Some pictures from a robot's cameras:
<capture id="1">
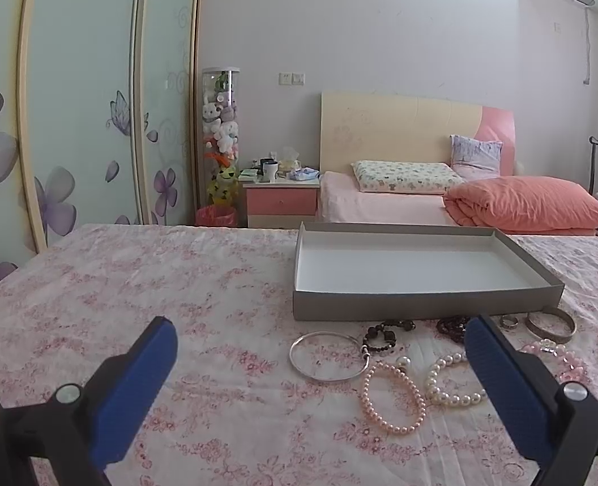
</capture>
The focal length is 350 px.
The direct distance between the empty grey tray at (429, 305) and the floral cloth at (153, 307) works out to 0.30 metres.
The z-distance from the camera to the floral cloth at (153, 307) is 0.36 metres.
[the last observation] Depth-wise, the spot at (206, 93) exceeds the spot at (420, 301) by 1.71 metres.
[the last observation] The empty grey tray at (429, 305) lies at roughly 0.34 metres from the camera.
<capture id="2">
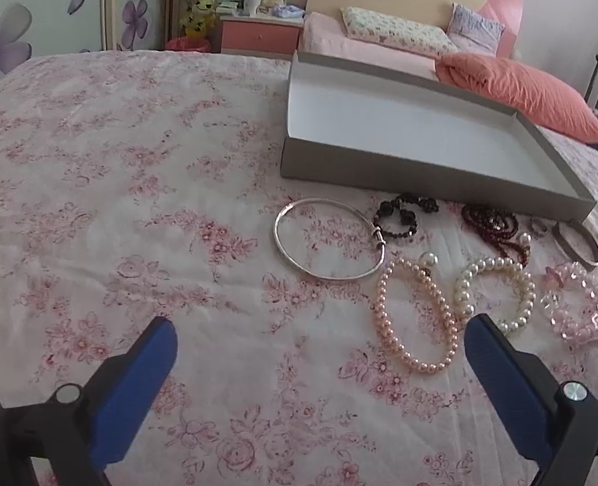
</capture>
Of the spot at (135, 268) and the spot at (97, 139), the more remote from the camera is the spot at (97, 139).
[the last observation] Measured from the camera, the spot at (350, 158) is 0.24 metres away.
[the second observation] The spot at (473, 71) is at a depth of 1.11 metres.
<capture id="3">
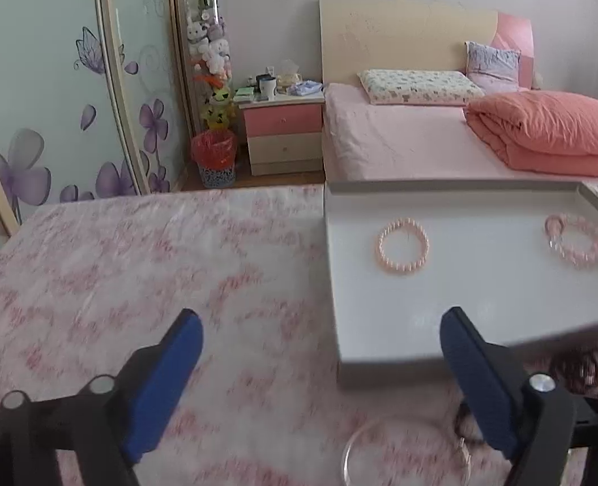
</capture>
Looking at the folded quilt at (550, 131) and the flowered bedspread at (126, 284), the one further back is the folded quilt.
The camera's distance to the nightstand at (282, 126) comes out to 1.85 metres.
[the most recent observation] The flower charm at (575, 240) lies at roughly 0.28 metres from the camera.
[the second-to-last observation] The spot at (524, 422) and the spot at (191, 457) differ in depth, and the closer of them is the spot at (524, 422).
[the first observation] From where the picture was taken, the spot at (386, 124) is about 2.21 metres away.
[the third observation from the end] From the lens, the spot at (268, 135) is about 2.32 metres away.
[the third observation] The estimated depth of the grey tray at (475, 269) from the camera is 0.27 metres.
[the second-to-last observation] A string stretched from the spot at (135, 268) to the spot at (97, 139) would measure 0.15 metres.
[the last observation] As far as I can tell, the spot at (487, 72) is 1.73 metres from the camera.
